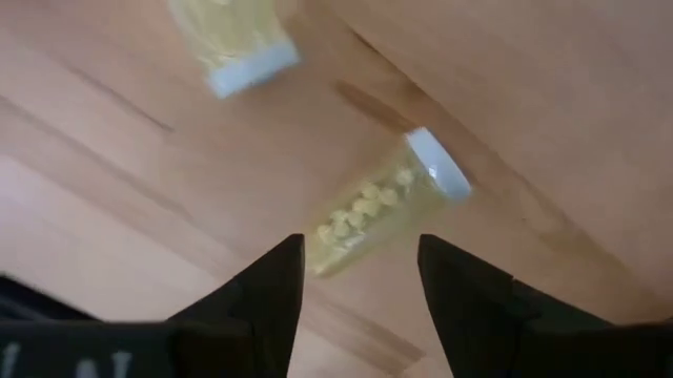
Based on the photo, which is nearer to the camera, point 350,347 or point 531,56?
point 531,56

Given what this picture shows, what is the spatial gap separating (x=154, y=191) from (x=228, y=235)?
0.036 metres

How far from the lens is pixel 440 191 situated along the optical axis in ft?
0.396

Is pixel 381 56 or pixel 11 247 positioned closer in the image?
pixel 381 56

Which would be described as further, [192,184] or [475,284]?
[192,184]

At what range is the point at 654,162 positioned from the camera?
0.376ft

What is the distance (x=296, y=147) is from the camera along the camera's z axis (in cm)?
12.5

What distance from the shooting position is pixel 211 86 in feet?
0.389

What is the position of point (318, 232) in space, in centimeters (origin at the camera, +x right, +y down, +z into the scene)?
(-0.7, 1.9, 13.8)

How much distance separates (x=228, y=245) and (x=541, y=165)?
129mm

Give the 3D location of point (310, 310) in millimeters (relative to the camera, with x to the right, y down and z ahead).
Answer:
(-12, 60, 163)

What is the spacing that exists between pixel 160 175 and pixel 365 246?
0.289ft

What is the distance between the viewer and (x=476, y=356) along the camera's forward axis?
72 millimetres

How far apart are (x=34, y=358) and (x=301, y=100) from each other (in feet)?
0.319

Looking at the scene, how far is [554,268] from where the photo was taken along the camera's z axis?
0.451 ft

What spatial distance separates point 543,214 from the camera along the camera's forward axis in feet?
0.417

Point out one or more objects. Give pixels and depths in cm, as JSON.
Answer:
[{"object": "yellow translucent bottle", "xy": [384, 205], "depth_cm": 12.5}]

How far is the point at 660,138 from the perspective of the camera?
111mm
